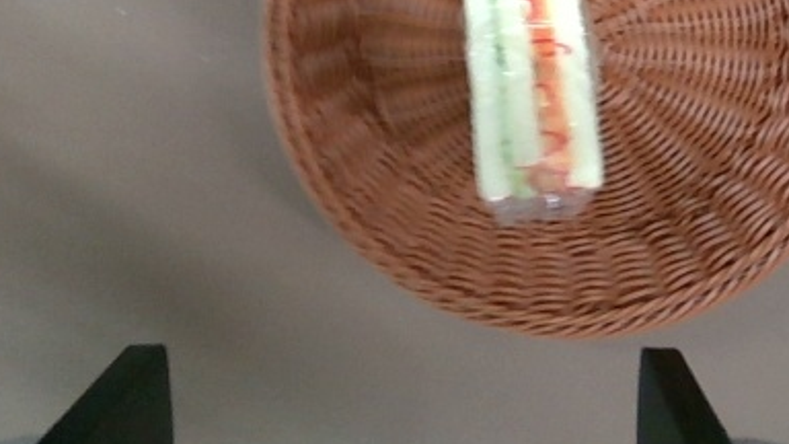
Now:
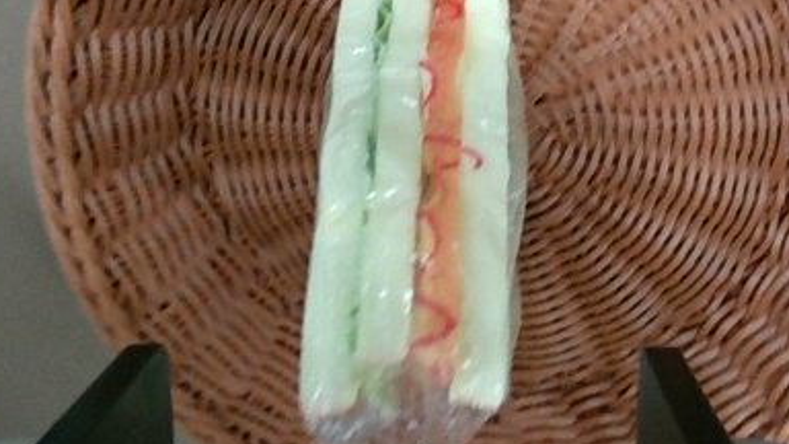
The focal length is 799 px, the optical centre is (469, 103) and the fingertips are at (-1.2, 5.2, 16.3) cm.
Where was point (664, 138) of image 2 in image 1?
[686, 36]
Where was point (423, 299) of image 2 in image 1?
[546, 131]
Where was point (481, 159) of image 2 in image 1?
[568, 48]
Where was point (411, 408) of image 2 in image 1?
[548, 188]
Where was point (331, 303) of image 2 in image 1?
[491, 139]
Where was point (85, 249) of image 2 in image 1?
[307, 153]
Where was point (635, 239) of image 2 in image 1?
[675, 111]
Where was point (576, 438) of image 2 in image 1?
[649, 256]
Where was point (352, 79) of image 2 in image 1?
[479, 11]
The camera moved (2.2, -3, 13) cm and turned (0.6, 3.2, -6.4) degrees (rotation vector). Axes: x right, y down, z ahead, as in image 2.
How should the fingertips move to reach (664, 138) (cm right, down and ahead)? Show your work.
Same point in image 1: (686, 36)
Lens distortion: small
Without the rotation = (686, 36) rotated by (-0.6, -3.2, 6.4) degrees = (644, 67)
Disparity in y = 67 - 138 = -71 px
Pixels from centre = 67 - 103 = -36 px
Depth = (focal length * move down - pixels from centre * move ahead) / disparity = (799 * (-3) - (-36) * 13) / (-71) = (-2397 - (-468)) / (-71) = -1929 / (-71) = 27.2 cm
Right of the camera = (x - centre x) * depth / focal length = (664 - 469) * 27.2 / 799 = 6.6 cm
Down from the camera = (y - centre y) * depth / focal length = (138 - 103) * 27.2 / 799 = 1.2 cm
Offset = (right, down, depth) - fingertips = (6.6, 1.2, 27.2) - (-1.2, 5.2, 16.3) = (7.8, -4.0, 10.9) cm
Would closing now pinch that exact spot? no
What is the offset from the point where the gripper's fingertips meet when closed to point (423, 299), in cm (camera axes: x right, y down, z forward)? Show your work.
Same point in image 1: (546, 131)
Lens distortion: small
Without the rotation = (546, 131) rotated by (-0.6, -3.2, 6.4) degrees = (497, 145)
Disparity in y = 145 - 299 = -154 px
Pixels from centre = 145 - 103 = 42 px
Depth = (focal length * move down - pixels from centre * move ahead) / disparity = (799 * (-3) - 42 * 13) / (-154) = (-2397 - 546) / (-154) = -2943 / (-154) = 19.1 cm
Right of the camera = (x - centre x) * depth / focal length = (423 - 469) * 19.1 / 799 = -1.1 cm
Down from the camera = (y - centre y) * depth / focal length = (299 - 103) * 19.1 / 799 = 4.7 cm
Offset = (right, down, depth) - fingertips = (-1.1, 4.7, 19.1) - (-1.2, 5.2, 16.3) = (0.1, -0.5, 2.8) cm
Would closing now pinch that exact spot? no
